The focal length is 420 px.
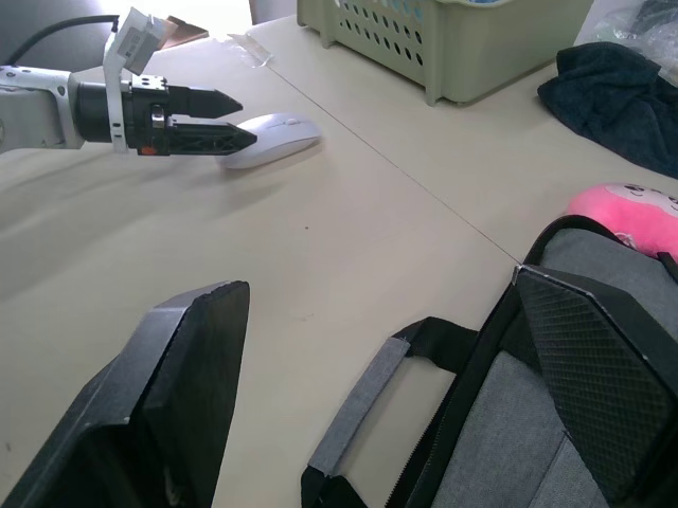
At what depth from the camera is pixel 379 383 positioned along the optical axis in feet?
0.885

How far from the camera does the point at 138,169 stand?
41.6cm

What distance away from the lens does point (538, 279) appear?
9.2cm

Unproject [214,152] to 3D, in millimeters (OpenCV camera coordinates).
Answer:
(-108, -86, 365)

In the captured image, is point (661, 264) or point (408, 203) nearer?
point (661, 264)

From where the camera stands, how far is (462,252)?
34.9 centimetres

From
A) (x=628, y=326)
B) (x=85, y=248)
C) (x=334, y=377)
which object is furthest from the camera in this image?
(x=85, y=248)

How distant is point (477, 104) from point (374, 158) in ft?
0.557

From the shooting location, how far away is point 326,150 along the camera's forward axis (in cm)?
44.0

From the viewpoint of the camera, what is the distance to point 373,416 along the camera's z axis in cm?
26.0

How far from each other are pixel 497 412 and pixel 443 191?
9.29 inches

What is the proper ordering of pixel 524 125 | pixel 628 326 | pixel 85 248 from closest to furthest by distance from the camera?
pixel 628 326 < pixel 85 248 < pixel 524 125

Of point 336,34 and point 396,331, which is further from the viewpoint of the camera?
point 336,34

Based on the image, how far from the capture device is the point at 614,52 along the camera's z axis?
0.450 m

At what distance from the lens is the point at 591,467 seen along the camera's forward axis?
0.238 ft

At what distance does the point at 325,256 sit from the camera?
344 millimetres

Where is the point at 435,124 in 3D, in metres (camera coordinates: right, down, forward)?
(0.111, -0.144, 0.473)

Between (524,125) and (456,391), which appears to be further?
(524,125)

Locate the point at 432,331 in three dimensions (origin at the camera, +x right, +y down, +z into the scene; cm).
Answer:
(6.7, 5.7, 29.3)

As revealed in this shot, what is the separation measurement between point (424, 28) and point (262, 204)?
26.6 centimetres

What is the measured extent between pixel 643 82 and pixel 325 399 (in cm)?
46.5

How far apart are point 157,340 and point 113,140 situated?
32.6 cm

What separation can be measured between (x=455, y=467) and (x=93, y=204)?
14.51 inches
